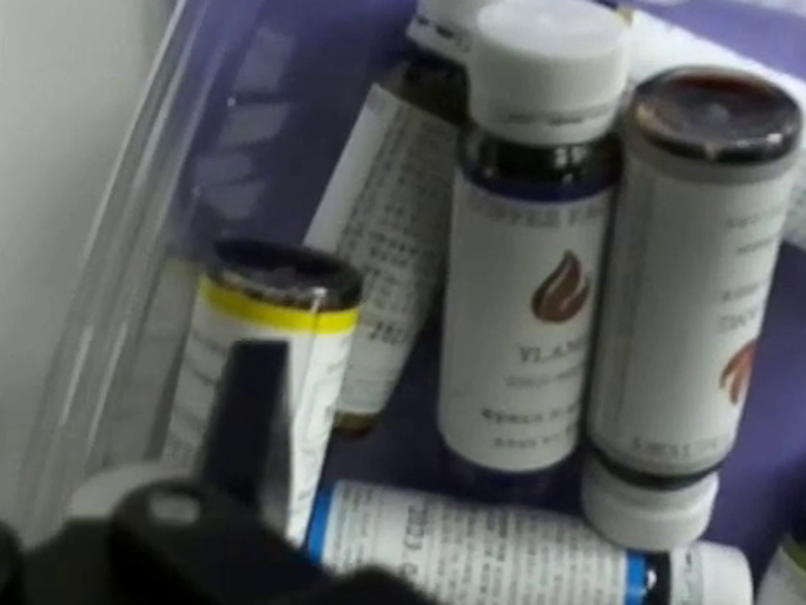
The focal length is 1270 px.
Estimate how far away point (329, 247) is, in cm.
20.0
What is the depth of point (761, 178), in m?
0.170
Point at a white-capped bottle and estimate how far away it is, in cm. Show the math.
Position in the image: (714, 124)
Edges: (603, 295), (762, 323)
Apparent size = sqrt((762 - 603)^2 + (323 - 295)^2) = 161 px
Physical size: about 2.3 cm
Distance = focal length * physical size / apparent size = 1270 * 2.3 / 161 = 18.1 cm
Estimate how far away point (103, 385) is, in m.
0.231
